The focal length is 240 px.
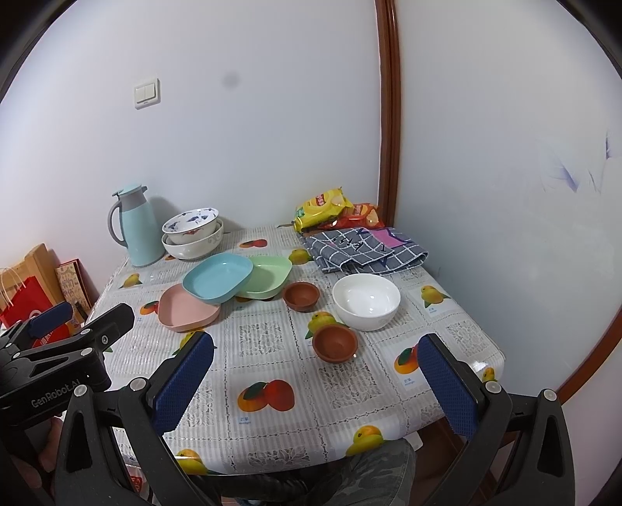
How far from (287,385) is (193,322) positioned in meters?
0.206

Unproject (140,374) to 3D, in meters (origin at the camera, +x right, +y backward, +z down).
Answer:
(-0.309, -0.306, 0.191)

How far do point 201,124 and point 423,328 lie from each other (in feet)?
2.615

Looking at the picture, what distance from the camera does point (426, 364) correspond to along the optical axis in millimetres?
98

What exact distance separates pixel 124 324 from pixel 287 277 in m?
0.397

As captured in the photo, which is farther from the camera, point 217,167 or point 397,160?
point 397,160

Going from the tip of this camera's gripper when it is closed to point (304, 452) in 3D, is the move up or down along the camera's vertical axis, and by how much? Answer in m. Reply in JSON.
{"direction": "down", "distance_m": 0.202}

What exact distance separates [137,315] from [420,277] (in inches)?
26.40

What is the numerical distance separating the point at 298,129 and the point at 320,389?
719 millimetres

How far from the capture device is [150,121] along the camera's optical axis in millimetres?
510

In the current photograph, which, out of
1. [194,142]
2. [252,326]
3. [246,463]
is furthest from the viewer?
[194,142]

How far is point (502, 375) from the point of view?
430 millimetres

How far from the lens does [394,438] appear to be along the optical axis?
0.864ft

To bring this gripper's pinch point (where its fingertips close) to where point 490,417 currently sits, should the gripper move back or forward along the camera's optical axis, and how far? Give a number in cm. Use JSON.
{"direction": "back", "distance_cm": 8.0}

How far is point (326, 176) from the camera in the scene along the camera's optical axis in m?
0.789

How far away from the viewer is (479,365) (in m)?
0.321

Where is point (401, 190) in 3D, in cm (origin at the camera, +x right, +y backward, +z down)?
(31.0, -79.8, -27.0)

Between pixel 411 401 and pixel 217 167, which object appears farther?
pixel 217 167

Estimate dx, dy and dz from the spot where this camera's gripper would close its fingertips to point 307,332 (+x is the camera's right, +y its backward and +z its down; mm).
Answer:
(-16, -283, 81)

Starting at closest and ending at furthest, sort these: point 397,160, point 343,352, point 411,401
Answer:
point 411,401, point 343,352, point 397,160

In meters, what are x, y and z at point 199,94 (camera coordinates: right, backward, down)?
(-0.353, -0.524, -0.519)

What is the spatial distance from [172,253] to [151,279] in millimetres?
95

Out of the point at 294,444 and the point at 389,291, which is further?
the point at 389,291

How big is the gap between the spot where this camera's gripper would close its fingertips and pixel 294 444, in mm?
227

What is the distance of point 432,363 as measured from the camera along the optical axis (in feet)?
0.303

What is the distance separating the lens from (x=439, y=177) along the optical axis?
59.8 cm

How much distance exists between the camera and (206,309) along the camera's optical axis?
17.51 inches
